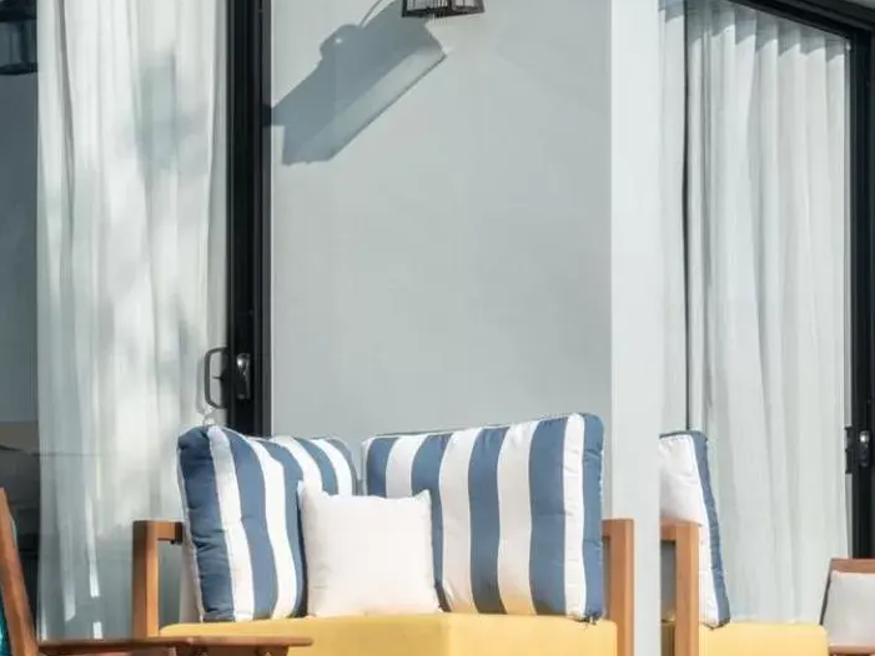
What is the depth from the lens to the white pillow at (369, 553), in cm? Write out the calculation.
Edge pixels: (303, 553), (433, 553)
Actual size across the view: about 29.1 cm
Size in the image = 433 - 303 = 130 px
Focal length: about 5640 px
Distance from the camera = focal length * actual size / size in the image = 5640 * 29.1 / 130 = 1262.5 cm
